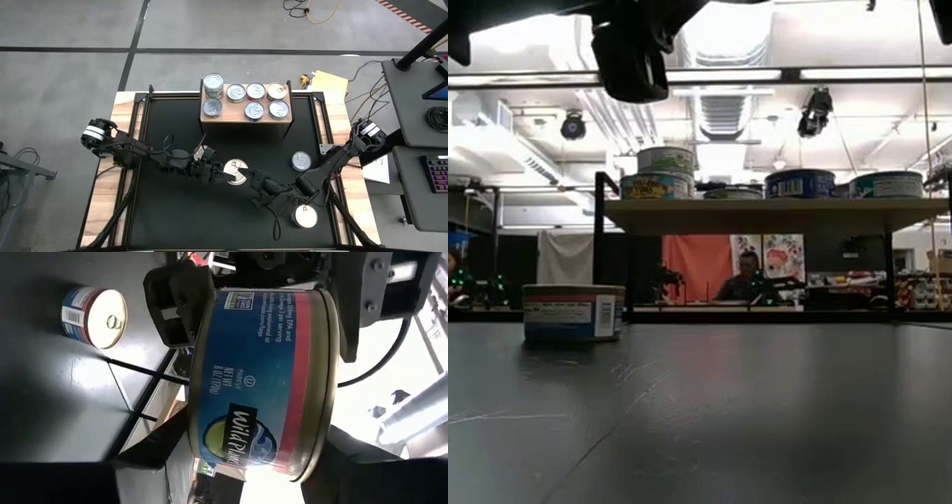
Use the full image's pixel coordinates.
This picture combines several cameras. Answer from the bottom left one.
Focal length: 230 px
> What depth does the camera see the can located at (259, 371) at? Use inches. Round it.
It's 3 inches away.
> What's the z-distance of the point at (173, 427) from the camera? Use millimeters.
Roughly 78 millimeters from the viewpoint.
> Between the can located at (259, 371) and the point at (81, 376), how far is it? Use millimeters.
Around 374 millimeters.
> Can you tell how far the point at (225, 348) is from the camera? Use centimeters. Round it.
Roughly 7 centimeters.
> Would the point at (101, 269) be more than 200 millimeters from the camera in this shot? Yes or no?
Yes.
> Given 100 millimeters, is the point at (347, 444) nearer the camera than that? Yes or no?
Yes.
